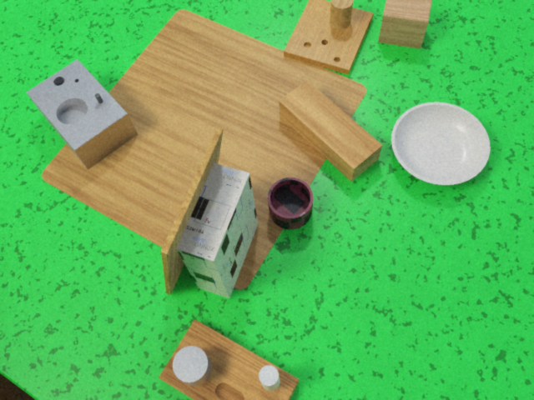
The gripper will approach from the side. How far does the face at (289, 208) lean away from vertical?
90°.

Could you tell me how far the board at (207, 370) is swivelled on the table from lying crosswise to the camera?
30°.

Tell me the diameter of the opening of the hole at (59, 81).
0.012 metres.

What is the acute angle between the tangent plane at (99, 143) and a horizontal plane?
90°.

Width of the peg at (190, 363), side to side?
0.029 metres.

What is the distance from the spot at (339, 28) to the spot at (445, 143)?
0.183 metres.

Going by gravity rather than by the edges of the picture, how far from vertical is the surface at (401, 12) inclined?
89°.

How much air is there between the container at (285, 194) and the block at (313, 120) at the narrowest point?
0.044 metres.

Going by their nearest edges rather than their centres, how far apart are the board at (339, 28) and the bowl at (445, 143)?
0.084 metres.

